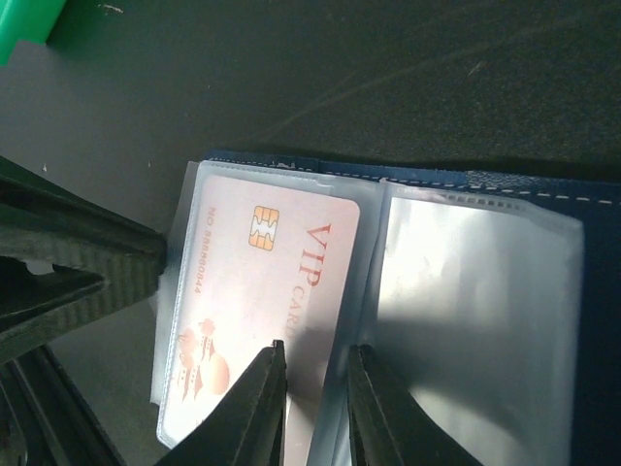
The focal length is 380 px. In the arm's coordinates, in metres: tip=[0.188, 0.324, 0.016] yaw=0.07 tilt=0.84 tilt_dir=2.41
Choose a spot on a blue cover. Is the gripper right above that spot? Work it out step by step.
Blue cover: at (594, 203)
Spot straight below the gripper: (317, 366)
Error right in the image ≈ 0.059 m
Error up in the image ≈ 0.035 m
Image right, in the arm's axes = (cos(yaw), sin(yaw)) = (cos(0.07), sin(0.07)) = (0.998, 0.070)
Image up, in the arm's axes = (-sin(yaw), cos(yaw)) = (-0.070, 0.998)
Move = error right × image right + error up × image up = 0.059 × (0.998, 0.070) + 0.035 × (-0.070, 0.998) = (0.056, 0.039) m
Target = tip + move = (0.188, 0.324) + (0.056, 0.039) = (0.244, 0.363) m
Distance to move = √(0.056² + 0.039²) = 0.068 m
Lined up (within 0.02 m)? 0.068 ≥ 0.02, so no
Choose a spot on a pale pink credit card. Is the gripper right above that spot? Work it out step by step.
Pale pink credit card: at (268, 254)
Spot straight below the gripper: (317, 366)
Error right in the image ≈ -0.013 m
Error up in the image ≈ 0.028 m
Image right, in the arm's axes = (cos(yaw), sin(yaw)) = (cos(0.07), sin(0.07)) = (0.998, 0.070)
Image up, in the arm's axes = (-sin(yaw), cos(yaw)) = (-0.070, 0.998)
Move = error right × image right + error up × image up = -0.013 × (0.998, 0.070) + 0.028 × (-0.070, 0.998) = (-0.015, 0.027) m
Target = tip + move = (0.188, 0.324) + (-0.015, 0.027) = (0.173, 0.351) m
Distance to move = √((-0.015)² + 0.027²) = 0.031 m
Lined up (within 0.02 m)? 0.031 ≥ 0.02, so no
